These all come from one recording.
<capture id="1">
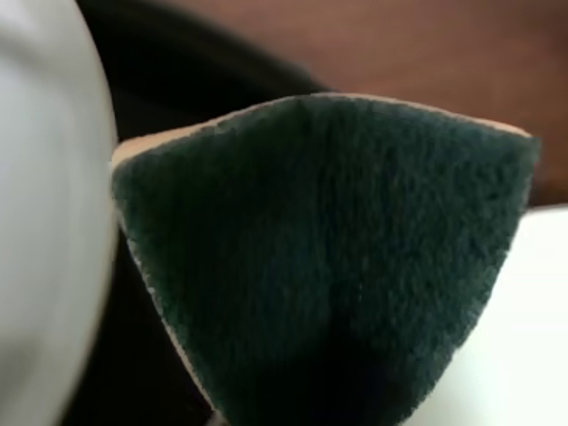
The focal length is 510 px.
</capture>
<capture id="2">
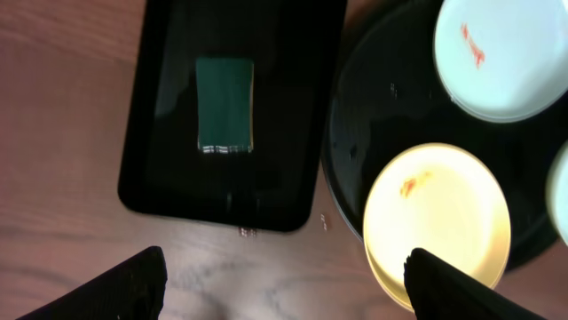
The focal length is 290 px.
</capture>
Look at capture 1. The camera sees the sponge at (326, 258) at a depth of 6.9 cm.
